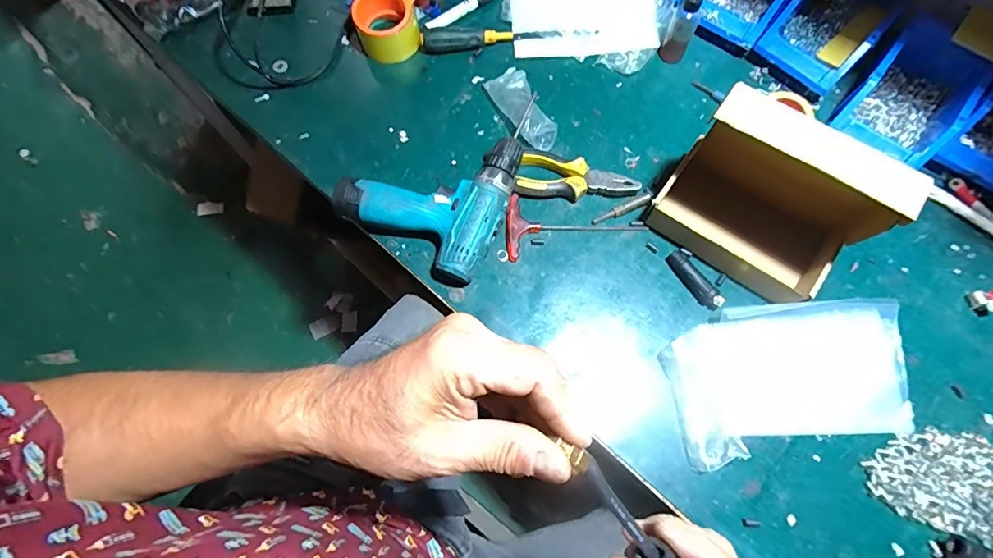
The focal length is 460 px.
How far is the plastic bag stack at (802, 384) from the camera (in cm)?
50.6
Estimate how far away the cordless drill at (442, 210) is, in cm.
57.5
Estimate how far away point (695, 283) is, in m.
0.539
